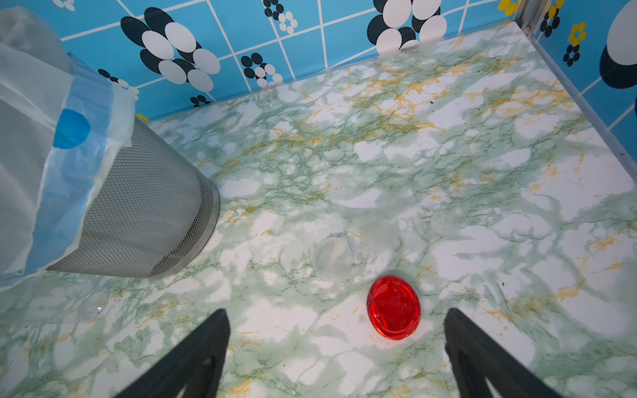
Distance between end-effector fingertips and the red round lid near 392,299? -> Around 19 cm, I'd say.
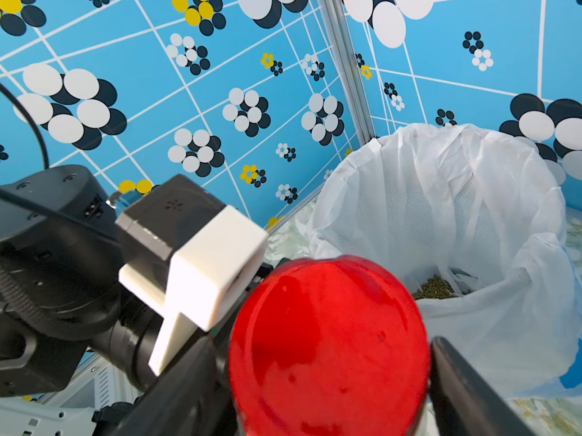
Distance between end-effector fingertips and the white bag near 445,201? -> Around 37 cm, I'd say.
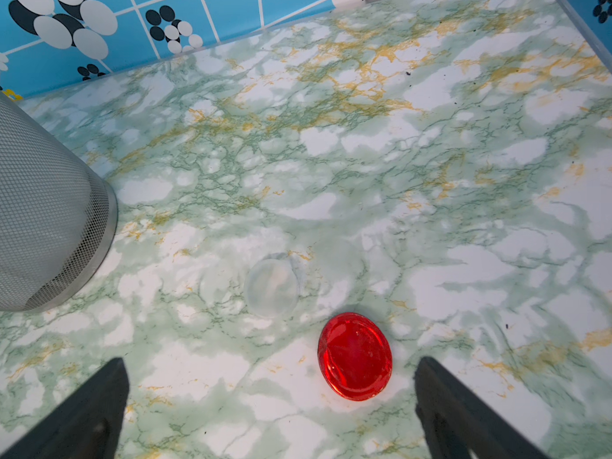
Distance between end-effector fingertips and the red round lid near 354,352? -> Around 19 cm, I'd say.
